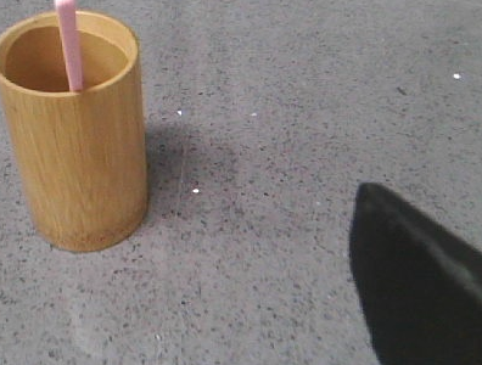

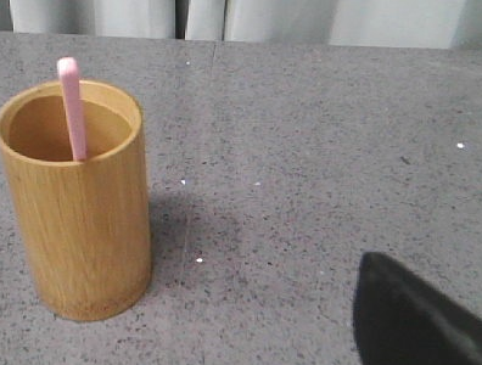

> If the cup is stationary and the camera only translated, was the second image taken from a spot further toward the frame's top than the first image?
yes
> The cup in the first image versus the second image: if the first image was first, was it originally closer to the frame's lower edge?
no
